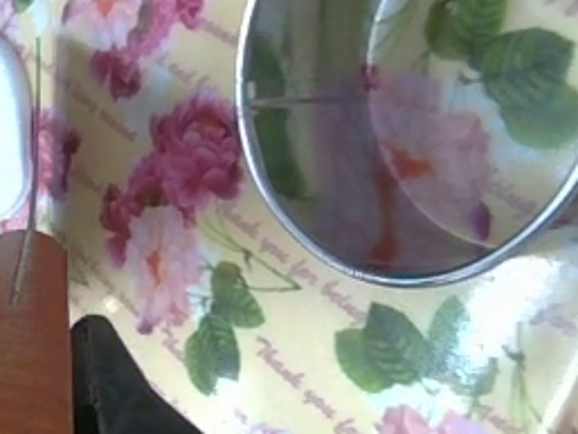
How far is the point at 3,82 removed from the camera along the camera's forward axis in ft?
0.995

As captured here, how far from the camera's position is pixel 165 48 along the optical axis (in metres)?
0.248

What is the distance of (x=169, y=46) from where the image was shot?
247 mm

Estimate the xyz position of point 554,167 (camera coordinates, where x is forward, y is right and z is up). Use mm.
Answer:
(182, 44, 9)

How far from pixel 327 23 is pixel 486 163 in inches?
1.54

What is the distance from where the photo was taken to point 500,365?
0.193 meters

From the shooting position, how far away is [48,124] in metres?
0.289

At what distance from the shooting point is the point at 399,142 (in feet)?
0.664

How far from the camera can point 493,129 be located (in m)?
0.189

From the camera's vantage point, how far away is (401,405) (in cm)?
20.9

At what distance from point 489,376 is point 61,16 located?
0.525ft

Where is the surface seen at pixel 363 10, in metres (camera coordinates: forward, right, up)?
(0.198, 0.013, 0.041)

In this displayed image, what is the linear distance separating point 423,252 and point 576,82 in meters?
0.039

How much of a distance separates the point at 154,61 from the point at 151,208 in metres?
0.039

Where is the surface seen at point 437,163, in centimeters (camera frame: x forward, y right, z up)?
(19.7, 2.7, 1.0)

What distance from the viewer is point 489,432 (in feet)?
0.643

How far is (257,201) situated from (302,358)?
0.038 m

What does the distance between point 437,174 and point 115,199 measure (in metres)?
0.103
